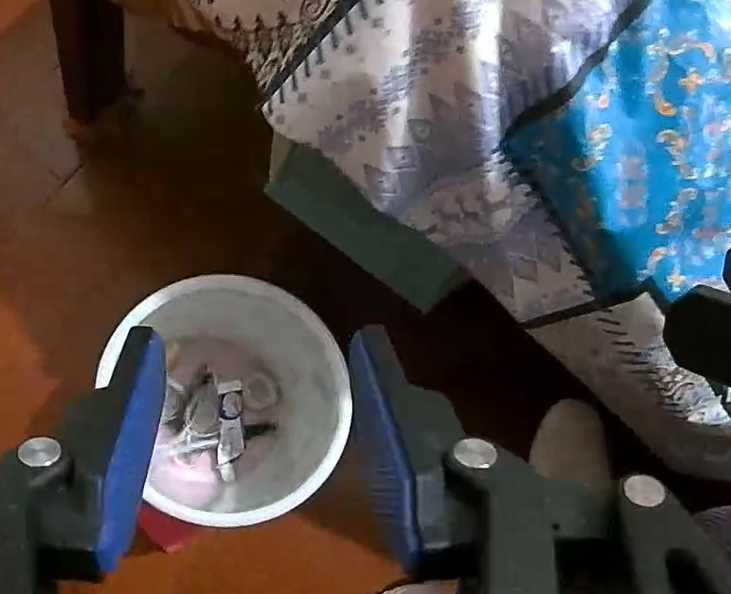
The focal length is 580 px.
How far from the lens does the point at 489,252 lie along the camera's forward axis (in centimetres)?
32.5

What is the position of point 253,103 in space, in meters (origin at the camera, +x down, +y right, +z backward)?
(-0.230, -0.130, -0.650)

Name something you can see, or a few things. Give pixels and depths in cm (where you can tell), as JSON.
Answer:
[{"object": "bedspread", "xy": [681, 118], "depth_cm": 26.1}, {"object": "bin", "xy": [334, 373]}]

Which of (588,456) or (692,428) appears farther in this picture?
(588,456)

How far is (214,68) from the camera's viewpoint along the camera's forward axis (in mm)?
642

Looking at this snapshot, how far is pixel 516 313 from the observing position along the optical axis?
349 mm

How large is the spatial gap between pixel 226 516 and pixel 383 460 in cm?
31.1

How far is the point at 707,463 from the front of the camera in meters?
0.382

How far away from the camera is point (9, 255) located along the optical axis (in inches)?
20.09

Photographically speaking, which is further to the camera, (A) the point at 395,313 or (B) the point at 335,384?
(A) the point at 395,313

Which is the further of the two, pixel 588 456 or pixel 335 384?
pixel 588 456

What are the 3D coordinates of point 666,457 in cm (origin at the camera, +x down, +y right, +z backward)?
(13.5, 24.3, -40.7)

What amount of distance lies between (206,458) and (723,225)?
0.462 meters

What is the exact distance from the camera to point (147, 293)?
0.556m

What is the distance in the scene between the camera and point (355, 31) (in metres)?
0.228

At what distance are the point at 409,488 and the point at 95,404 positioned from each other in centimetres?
5.4

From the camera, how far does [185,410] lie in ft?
1.704

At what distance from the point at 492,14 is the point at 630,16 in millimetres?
81
